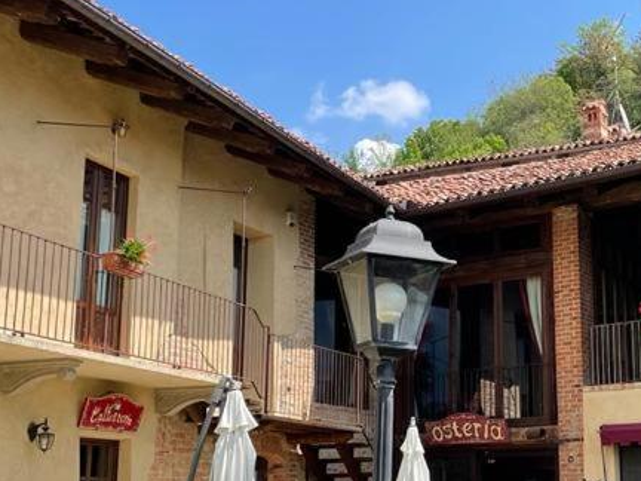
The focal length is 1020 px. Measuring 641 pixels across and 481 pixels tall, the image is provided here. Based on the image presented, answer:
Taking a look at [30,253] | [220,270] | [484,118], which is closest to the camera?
[30,253]

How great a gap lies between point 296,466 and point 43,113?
656cm

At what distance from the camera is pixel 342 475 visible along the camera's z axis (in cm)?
1616

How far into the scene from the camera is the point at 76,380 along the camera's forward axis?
12.0m

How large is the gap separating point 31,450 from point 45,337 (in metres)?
1.36

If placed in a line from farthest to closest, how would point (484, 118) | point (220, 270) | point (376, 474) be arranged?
point (484, 118) > point (220, 270) > point (376, 474)

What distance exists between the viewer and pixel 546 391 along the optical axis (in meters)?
15.8

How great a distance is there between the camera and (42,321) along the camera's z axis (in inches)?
440

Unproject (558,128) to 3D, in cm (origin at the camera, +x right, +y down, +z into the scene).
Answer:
(952, -448, 3991)

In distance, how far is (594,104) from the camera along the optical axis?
69.7 ft

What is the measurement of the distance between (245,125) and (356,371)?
5132 mm

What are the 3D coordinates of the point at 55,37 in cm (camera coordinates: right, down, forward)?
(-286, -221, 1166)

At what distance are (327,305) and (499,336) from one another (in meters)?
2.99

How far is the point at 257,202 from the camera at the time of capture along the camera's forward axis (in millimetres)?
15325

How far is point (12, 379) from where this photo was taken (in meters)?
10.9

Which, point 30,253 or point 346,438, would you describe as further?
point 346,438

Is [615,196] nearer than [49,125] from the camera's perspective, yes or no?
No

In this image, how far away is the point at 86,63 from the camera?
12.5 m

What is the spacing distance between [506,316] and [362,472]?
3.48 m

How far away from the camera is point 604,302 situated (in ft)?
53.1

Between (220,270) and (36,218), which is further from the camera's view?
(220,270)

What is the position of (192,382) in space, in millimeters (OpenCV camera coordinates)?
(-1546, 1744, 12676)

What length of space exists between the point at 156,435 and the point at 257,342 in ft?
7.19
